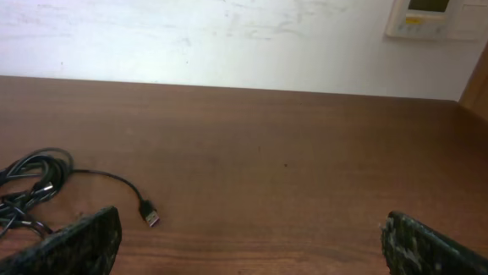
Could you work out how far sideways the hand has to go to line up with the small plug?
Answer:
0.115 meters left
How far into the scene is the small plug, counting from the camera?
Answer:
0.296 meters
